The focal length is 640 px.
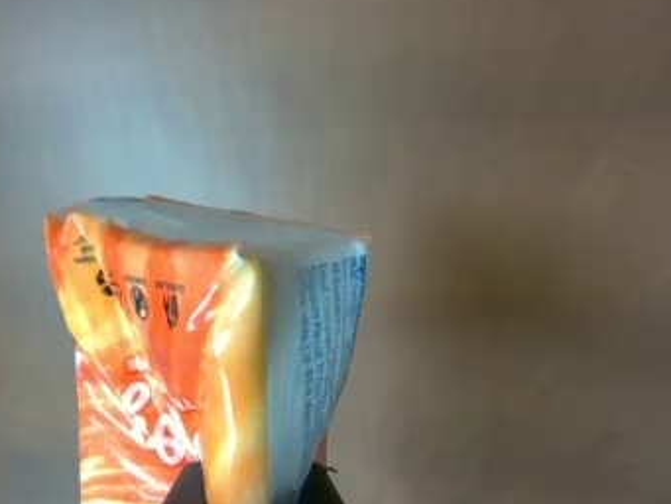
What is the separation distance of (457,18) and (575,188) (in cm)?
5.2

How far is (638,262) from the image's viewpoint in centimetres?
15.7

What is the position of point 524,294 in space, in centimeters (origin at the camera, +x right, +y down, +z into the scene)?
(4.6, 1.1, 16.4)

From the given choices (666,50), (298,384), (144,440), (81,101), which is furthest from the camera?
(81,101)

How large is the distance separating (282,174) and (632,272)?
0.300 ft

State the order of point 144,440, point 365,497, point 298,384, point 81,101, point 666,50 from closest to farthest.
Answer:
point 298,384 → point 144,440 → point 666,50 → point 365,497 → point 81,101

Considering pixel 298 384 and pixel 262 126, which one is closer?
pixel 298 384

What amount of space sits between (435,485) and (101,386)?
99 mm

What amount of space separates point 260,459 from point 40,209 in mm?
167

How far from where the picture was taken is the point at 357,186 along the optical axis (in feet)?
0.577

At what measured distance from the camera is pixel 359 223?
0.578 ft

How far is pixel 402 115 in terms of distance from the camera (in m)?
0.172

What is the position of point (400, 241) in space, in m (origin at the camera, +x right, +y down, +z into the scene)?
(0.017, -0.003, 0.173)

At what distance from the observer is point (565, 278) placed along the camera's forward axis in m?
0.162

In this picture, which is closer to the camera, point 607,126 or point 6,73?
point 607,126

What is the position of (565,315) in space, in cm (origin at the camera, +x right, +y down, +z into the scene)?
(5.5, 1.6, 16.2)

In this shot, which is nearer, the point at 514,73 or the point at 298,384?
the point at 298,384

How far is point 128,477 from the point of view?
0.368 ft

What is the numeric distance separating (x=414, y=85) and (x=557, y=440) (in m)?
0.096

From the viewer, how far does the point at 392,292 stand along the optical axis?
0.174 m

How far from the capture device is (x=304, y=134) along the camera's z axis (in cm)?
18.0

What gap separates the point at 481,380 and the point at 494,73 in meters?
0.077

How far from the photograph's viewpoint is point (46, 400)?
209 mm
